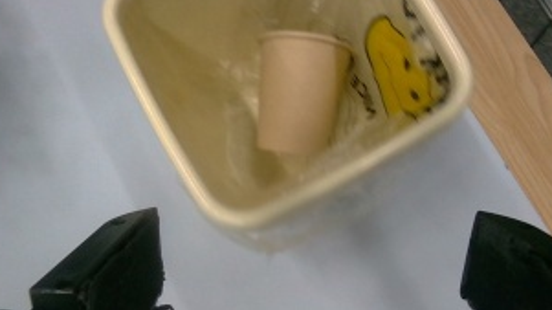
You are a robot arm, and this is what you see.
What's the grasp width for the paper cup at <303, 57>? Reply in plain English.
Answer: That'd be about 6.5 cm.
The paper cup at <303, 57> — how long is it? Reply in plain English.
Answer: 9.2 cm or so.
